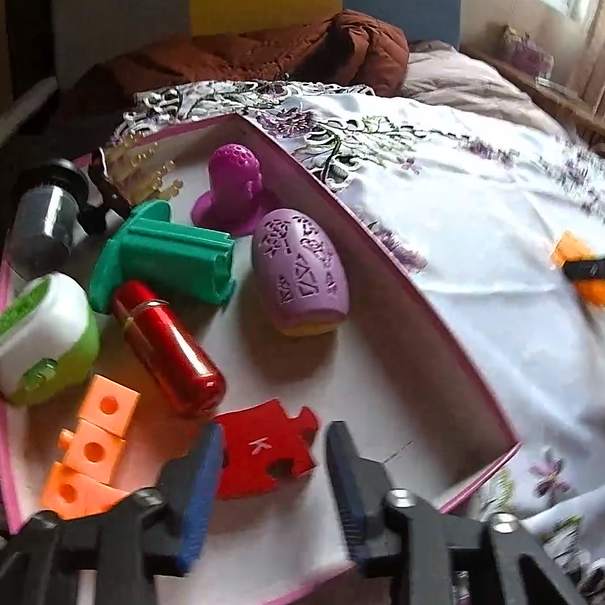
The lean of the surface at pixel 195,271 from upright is 14°.
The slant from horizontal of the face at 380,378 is 3°.
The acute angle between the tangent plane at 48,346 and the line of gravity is 46°.
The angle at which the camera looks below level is 51°.
